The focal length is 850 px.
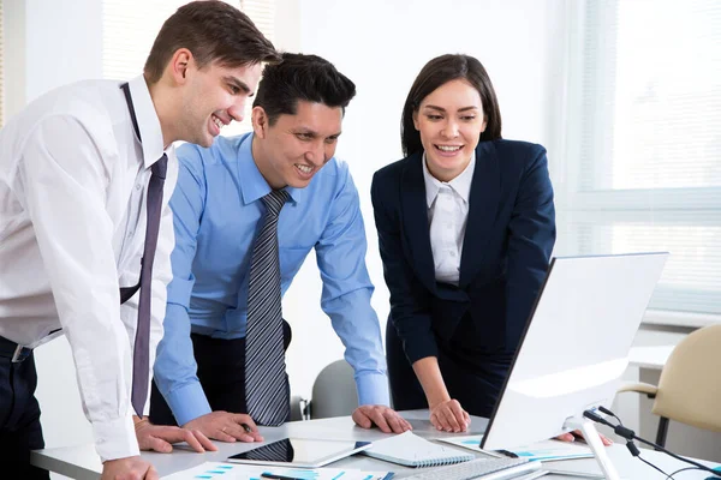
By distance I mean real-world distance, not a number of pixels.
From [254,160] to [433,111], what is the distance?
0.48 metres

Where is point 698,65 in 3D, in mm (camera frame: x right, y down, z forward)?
(1596, -825, 4031)

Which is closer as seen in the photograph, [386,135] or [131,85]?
[131,85]

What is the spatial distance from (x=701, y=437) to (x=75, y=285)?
2846 mm

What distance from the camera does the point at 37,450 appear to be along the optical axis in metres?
1.69

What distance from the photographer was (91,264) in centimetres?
135

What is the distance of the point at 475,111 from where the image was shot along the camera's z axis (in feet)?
7.29

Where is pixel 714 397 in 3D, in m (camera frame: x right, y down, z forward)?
(1.22, 0.55, 2.95)

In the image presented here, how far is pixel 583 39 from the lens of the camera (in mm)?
4484

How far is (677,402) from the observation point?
3.05 metres

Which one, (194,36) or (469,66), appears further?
(469,66)

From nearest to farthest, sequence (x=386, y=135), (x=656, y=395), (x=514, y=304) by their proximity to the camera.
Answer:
1. (x=514, y=304)
2. (x=656, y=395)
3. (x=386, y=135)

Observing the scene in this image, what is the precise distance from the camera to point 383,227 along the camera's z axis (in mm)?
2297

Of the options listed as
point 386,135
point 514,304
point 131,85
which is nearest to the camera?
point 131,85

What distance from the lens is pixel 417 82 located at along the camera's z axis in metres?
2.30

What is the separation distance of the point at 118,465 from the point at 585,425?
74cm

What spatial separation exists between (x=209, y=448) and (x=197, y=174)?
76 cm

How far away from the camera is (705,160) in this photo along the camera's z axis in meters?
4.02

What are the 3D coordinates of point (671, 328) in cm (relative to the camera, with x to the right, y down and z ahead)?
(148, 42, 407)

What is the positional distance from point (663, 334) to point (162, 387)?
284 centimetres

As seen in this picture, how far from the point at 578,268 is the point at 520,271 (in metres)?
0.89

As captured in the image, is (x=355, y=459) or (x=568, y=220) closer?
(x=355, y=459)

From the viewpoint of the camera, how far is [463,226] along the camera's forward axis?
228 centimetres
